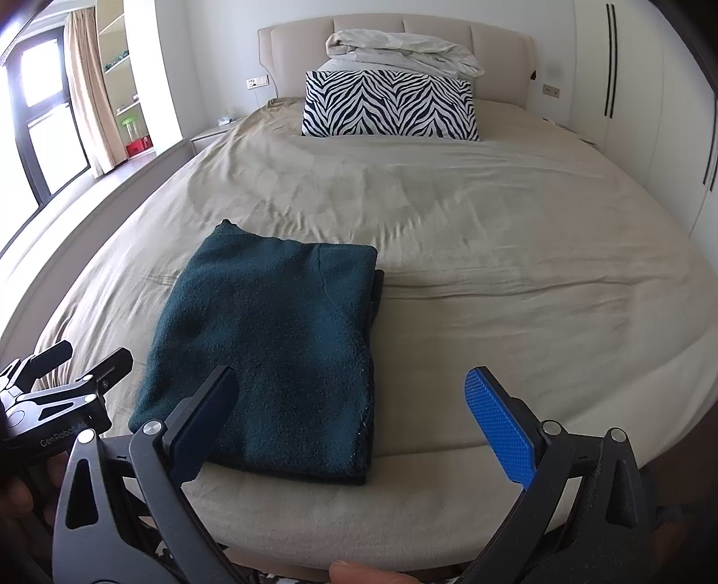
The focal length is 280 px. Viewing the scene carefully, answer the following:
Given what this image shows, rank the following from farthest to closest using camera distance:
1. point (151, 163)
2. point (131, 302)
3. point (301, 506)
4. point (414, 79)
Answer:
1. point (151, 163)
2. point (414, 79)
3. point (131, 302)
4. point (301, 506)

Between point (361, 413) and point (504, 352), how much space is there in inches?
6.18

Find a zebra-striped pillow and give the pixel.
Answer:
(391, 106)

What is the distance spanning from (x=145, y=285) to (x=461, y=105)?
3.202ft

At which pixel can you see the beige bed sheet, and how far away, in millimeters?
(516, 270), 315 millimeters

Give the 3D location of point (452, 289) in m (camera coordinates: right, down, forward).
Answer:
(0.116, 0.003, 0.302)

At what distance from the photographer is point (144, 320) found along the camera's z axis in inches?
11.74

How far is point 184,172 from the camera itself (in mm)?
698

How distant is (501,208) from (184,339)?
506 millimetres

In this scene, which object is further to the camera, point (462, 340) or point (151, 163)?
point (151, 163)

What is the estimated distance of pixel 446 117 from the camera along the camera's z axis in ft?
2.368

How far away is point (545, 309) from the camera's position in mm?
268

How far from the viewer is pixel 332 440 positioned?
175 mm

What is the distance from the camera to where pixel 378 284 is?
1.027 ft

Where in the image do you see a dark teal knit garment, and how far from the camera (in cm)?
(278,355), 22.4 cm

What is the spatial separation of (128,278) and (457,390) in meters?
0.496

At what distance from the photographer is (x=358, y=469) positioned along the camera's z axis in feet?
0.514

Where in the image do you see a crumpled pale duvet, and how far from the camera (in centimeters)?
(404, 54), 75.3 centimeters

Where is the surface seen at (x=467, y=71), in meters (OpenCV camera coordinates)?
(0.441, -0.813, 0.740)

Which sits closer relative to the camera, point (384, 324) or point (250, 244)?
point (384, 324)

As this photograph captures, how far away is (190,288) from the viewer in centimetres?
27.4
